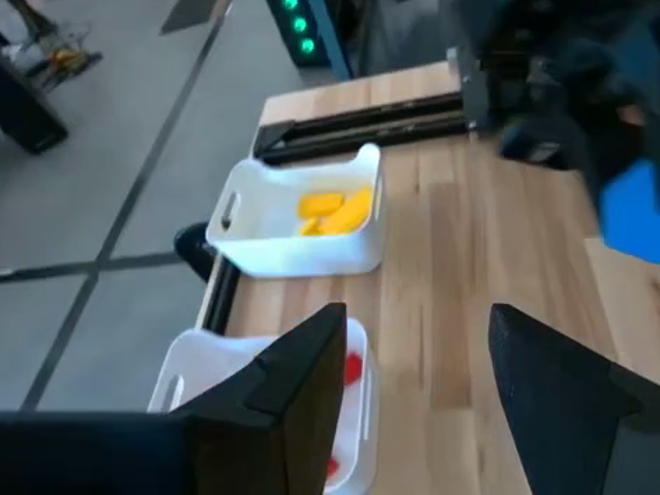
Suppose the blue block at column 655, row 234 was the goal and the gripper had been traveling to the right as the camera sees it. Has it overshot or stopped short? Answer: stopped short
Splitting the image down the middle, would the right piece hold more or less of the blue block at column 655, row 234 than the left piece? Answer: more
